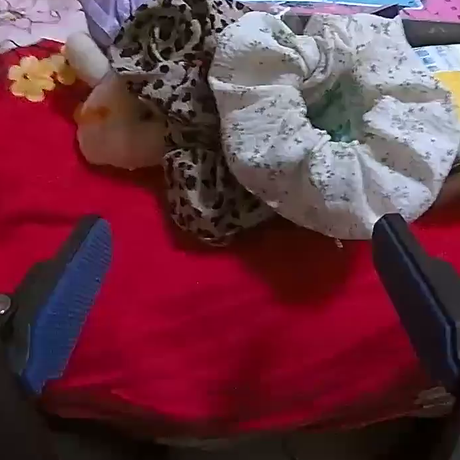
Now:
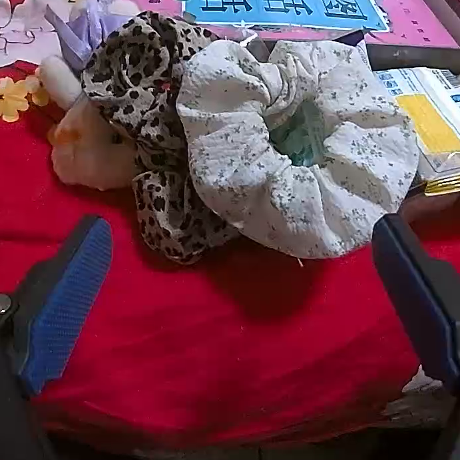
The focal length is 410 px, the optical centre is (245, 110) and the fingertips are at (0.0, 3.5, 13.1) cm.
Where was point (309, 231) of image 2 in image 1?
[348, 210]
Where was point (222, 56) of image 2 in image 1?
[257, 27]
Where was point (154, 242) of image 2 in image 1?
[185, 223]
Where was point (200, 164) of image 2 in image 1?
[234, 140]
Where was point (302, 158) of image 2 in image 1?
[340, 134]
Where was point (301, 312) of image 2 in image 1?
[339, 295]
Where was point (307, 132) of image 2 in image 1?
[345, 107]
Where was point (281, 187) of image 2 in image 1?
[319, 163]
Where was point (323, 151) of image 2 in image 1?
[363, 126]
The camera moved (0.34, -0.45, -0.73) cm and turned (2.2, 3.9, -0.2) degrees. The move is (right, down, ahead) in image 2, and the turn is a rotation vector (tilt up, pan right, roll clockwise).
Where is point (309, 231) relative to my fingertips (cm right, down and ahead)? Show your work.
Same point in image 1: (348, 210)
Lens distortion: too large to triangulate
Depth by eye ≈ 14.8 cm
Right of the camera ≈ 2.4 cm
Down from the camera ≈ 4.6 cm
From the fingertips = (right, down, depth) - fingertips = (2.4, 4.6, 14.8) - (0.0, 3.5, 13.1) = (2.4, 1.1, 1.7) cm
Between the fingers? maybe
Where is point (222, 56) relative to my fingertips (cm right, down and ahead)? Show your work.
Same point in image 1: (257, 27)
Lens distortion: small
Without the rotation = (257, 27) rotated by (-2.2, -3.9, 0.2) degrees = (229, 43)
Disparity in y = 43 - 56 = -13 px
Pixels from centre = 43 - 110 = -67 px
Depth = (focal length · move down - pixels from centre · move ahead) / disparity = (410 · (-0.45) - (-67) · (-0.73)) / (-13) = (-184.5 - 48.91) / (-13) = -233.41 / (-13) = 18.0 cm
Right of the camera = (x - centre x) · depth / focal length = (222 - 245) · 18.0 / 410 = -1.0 cm
Down from the camera = (y - centre y) · depth / focal length = (56 - 110) · 18.0 / 410 = -2.4 cm
From the fingertips = (right, down, depth) - fingertips = (-1.0, -2.4, 18.0) - (0.0, 3.5, 13.1) = (-1.0, -5.9, 4.9) cm
Between the fingers? no
